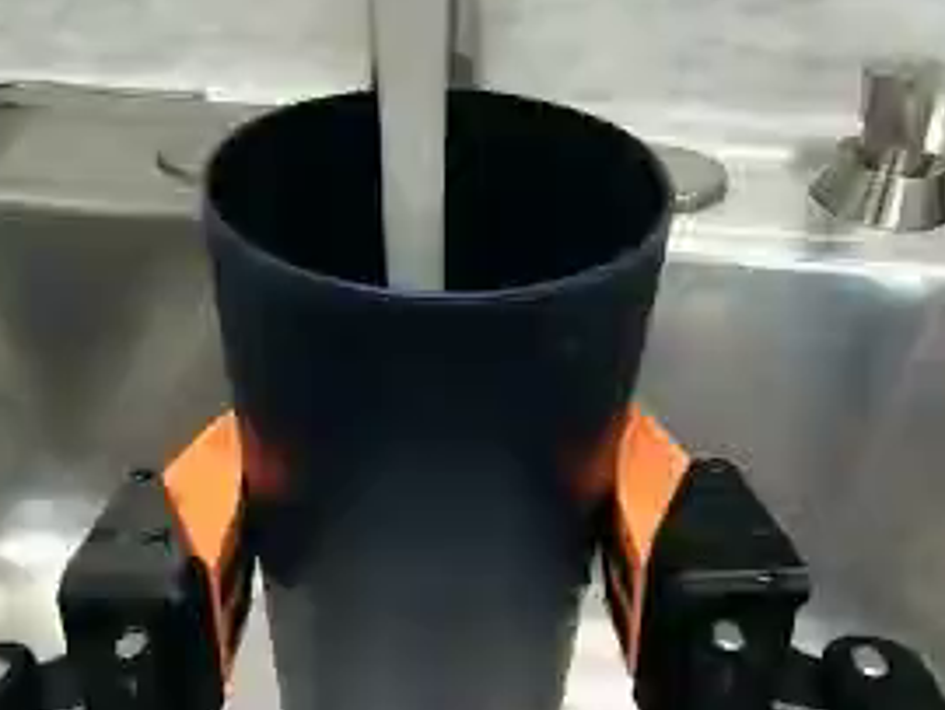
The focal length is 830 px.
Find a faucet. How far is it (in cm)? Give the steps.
Pixel: (883, 180)
Endpoints: (874, 225), (914, 58)
Apparent size = sqrt((914 - 874)^2 + (225 - 58)^2) = 172 px
Actual size: about 6.5 cm
Depth = focal length * actual size / apparent size = 830 * 6.5 / 172 = 31.4 cm
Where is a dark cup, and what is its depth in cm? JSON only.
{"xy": [432, 431], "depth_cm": 10.8}
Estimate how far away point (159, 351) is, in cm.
39.5
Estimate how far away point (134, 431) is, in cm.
42.1
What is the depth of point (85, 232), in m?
0.37
